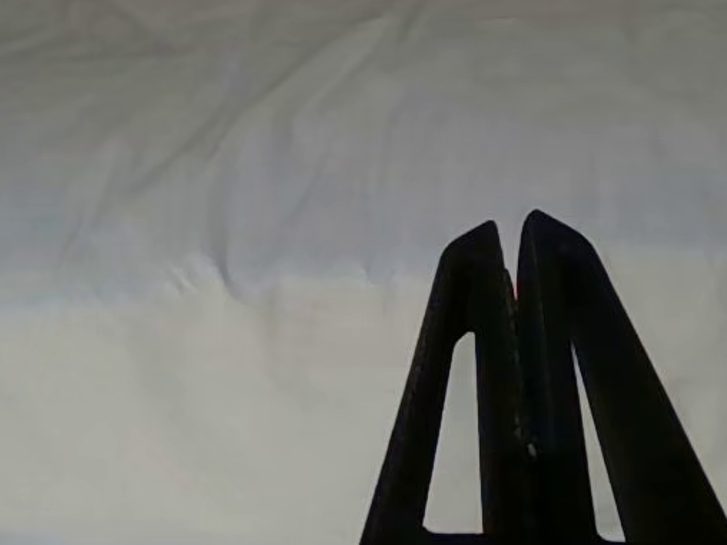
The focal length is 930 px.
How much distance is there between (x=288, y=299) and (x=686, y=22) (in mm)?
226

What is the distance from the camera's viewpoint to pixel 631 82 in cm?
41.1

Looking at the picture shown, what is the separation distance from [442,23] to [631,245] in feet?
0.522

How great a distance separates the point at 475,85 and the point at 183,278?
158 mm

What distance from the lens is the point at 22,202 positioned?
45.0 centimetres

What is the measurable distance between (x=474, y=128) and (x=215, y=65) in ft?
0.485

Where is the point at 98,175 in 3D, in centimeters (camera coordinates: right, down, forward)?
(-12.3, -4.5, 44.7)

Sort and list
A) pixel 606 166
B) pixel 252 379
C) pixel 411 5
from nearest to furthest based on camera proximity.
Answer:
pixel 606 166 → pixel 252 379 → pixel 411 5

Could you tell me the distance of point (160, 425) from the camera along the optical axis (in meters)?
0.455

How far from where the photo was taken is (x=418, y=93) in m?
0.431

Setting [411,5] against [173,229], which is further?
[411,5]

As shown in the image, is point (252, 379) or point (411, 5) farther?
point (411, 5)

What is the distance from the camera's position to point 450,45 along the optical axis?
450 millimetres

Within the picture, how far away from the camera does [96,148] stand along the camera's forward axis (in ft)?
1.498

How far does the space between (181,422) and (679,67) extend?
0.283 meters

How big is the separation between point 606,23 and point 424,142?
0.112m

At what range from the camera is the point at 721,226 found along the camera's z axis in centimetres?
36.8

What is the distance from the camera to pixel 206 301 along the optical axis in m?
0.415

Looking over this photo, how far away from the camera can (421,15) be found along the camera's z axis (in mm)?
474

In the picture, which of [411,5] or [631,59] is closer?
[631,59]

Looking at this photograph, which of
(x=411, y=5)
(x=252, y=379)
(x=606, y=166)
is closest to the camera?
(x=606, y=166)

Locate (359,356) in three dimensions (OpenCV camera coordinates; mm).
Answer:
(-1, 37, 410)

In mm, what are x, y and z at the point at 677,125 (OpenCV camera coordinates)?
(134, -63, 392)
